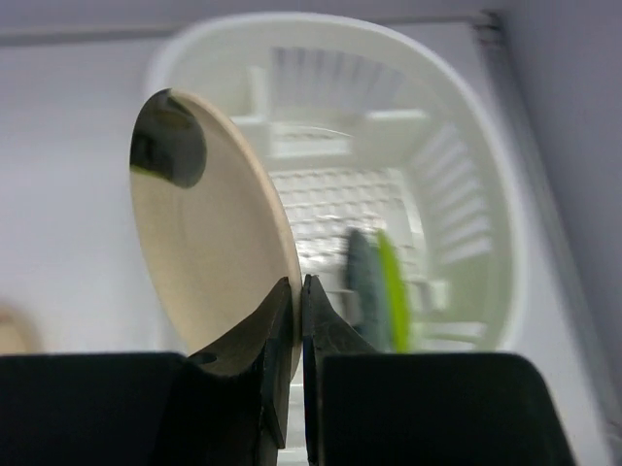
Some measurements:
What's nearer the camera in this picture, the cream plate at [209, 252] or the green plate at [392, 291]? -> The cream plate.
What's the distance between the green plate at [392, 291] and the cream plate at [209, 252] in millimeters? -> 222 mm.
Camera distance of the point at [223, 209] in millimeters? -> 180 mm.
Determine whether the point at [276, 17] is positioned at a distance of less than 600 mm from the camera. -> Yes.
The point at [321, 190] — depth in millimeters? -> 505 mm.
How far is the point at [539, 365] from where the picture was taken in millimeters? -> 475 mm.
How far does the camera sit from the point at [542, 360] in millimeters? -> 478 mm.
